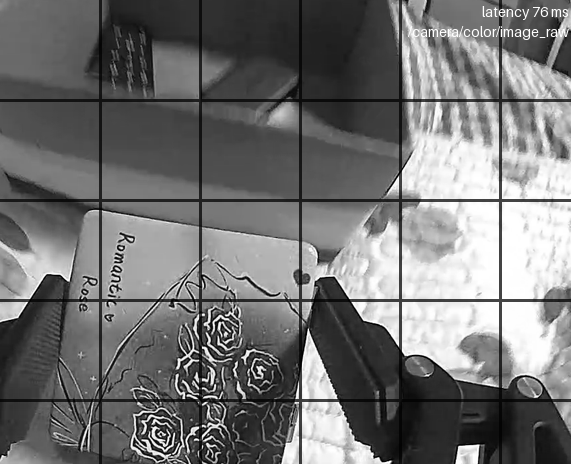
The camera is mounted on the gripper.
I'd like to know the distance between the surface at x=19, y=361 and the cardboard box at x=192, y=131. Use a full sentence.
As the crow flies, the surface at x=19, y=361 to the cardboard box at x=192, y=131 is 114 millimeters.
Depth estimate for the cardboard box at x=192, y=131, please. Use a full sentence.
From where the picture was taken, the cardboard box at x=192, y=131 is about 159 millimeters away.
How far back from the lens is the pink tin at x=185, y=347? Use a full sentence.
The pink tin at x=185, y=347 lies at roughly 104 millimeters from the camera.
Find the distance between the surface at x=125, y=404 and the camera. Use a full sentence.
The z-distance from the camera to the surface at x=125, y=404 is 97 millimeters.
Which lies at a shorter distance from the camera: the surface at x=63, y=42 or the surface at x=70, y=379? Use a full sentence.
When the surface at x=63, y=42 and the surface at x=70, y=379 are compared by distance to the camera, the closer is the surface at x=70, y=379.
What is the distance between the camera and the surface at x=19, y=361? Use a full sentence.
The photo places the surface at x=19, y=361 at a depth of 70 millimeters.
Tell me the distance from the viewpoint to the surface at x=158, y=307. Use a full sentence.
The camera is separated from the surface at x=158, y=307 by 104 millimeters.
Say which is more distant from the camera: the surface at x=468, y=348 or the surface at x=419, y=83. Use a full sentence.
Of the pair the surface at x=468, y=348 and the surface at x=419, y=83, the one farther out is the surface at x=419, y=83.
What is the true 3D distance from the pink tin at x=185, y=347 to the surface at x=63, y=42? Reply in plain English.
Straight-line distance, the pink tin at x=185, y=347 to the surface at x=63, y=42: 252 millimeters.
